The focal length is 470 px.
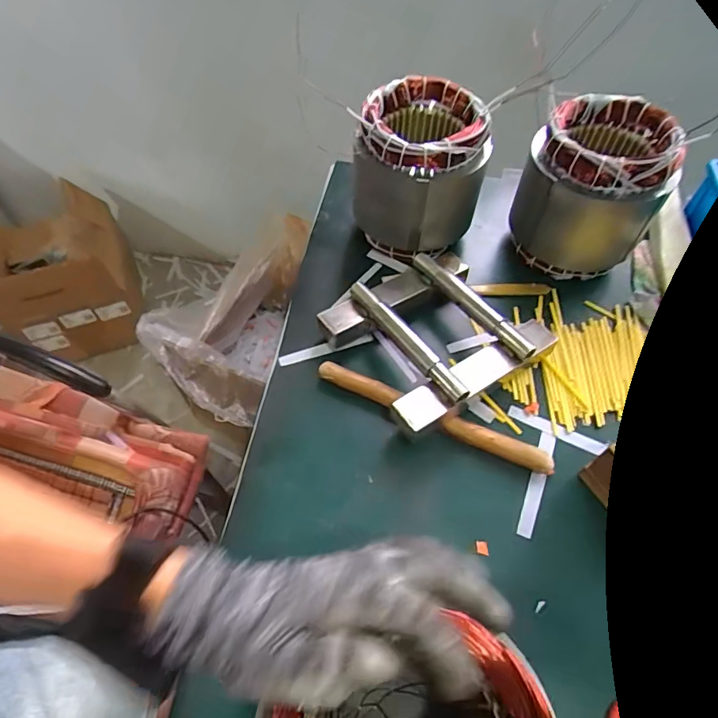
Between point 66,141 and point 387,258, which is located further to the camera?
point 66,141

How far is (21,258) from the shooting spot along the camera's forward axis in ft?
4.378

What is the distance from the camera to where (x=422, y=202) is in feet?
1.723

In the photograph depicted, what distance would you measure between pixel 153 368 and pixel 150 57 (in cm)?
79.5

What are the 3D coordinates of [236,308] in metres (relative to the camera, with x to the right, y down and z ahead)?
(-0.264, -0.108, 1.020)

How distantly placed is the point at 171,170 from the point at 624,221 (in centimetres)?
121.5

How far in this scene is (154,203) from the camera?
4.621ft

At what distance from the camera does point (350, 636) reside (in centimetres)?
22.1

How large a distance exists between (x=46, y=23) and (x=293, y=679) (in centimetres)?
152.7

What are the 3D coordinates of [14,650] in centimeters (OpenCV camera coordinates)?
(-25.9, 21.9, 35.5)

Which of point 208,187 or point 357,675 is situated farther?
point 208,187

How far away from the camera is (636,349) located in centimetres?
54.3

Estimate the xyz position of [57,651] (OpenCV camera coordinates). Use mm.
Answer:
(-243, 236, 381)

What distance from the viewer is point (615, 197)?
19.81 inches

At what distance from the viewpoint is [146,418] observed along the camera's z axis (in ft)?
2.396

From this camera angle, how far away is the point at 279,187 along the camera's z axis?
1.245 meters

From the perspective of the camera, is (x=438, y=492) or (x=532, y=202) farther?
(x=532, y=202)

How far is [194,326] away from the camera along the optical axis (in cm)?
98.8

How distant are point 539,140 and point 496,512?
410 mm

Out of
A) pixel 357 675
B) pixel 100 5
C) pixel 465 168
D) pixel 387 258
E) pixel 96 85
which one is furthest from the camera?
pixel 96 85

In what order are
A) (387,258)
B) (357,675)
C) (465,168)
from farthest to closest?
(387,258) → (465,168) → (357,675)

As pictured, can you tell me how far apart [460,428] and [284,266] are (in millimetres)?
847

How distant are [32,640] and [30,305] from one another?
99.1cm
